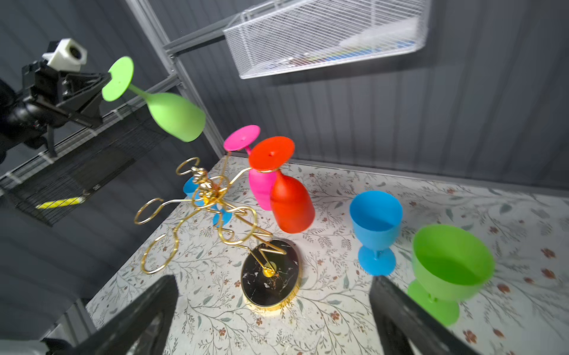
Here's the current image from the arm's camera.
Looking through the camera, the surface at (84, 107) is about 34.5 cm away.
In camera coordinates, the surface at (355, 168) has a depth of 65.4 cm.
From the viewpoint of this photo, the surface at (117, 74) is 33.4 cm away.
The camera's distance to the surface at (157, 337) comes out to 7.7 cm.
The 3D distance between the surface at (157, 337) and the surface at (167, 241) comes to 73.0 cm.
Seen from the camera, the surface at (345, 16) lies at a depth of 33.8 cm.
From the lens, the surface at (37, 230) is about 56.5 cm away.
